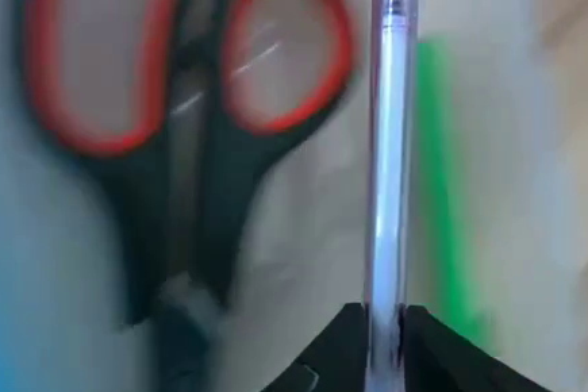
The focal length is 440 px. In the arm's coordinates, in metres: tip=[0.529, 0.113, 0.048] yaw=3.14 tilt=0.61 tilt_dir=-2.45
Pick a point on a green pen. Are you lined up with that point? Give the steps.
Green pen: pixel (443, 203)
Going straight down, the gripper lands at: (338, 313)
Error right in the picture ≈ 0.038 m
Error up in the picture ≈ 0.035 m
Picture right, in the arm's axes = (cos(yaw), sin(yaw)) = (cos(3.14), sin(3.14)) = (-1.000, 0.002)
Picture up, in the arm's axes = (-sin(yaw), cos(yaw)) = (-0.002, -1.000)
Move = error right × picture right + error up × picture up = 0.038 × (-1.000, 0.002) + 0.035 × (-0.002, -1.000) = (-0.038, -0.035) m
Goal = tip + move = (0.529, 0.113) + (-0.038, -0.035) = (0.491, 0.078) m
Distance to move = √((-0.038)² + (-0.035)²) = 0.052 m
Lined up (within 0.02 m)? 0.052 ≥ 0.02, so no
